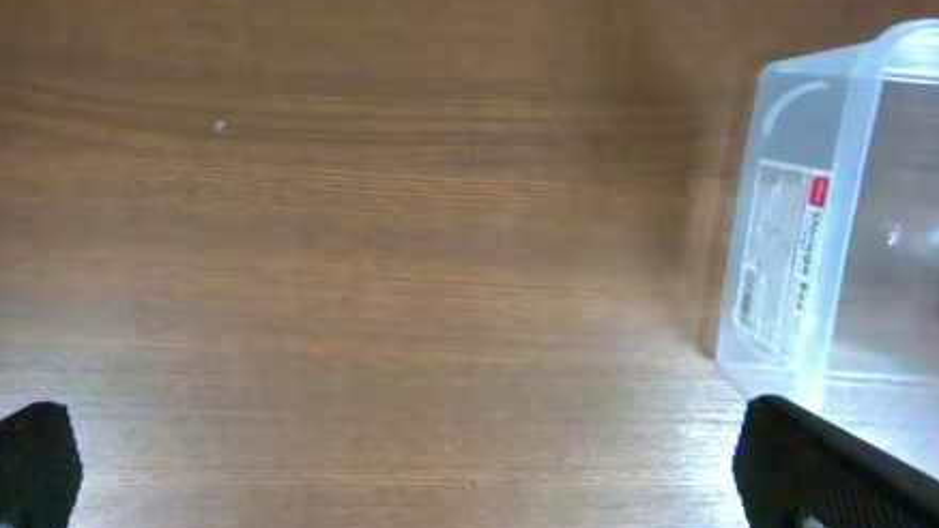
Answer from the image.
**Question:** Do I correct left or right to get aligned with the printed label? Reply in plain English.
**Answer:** To center on the printed label, the arm must translate right.

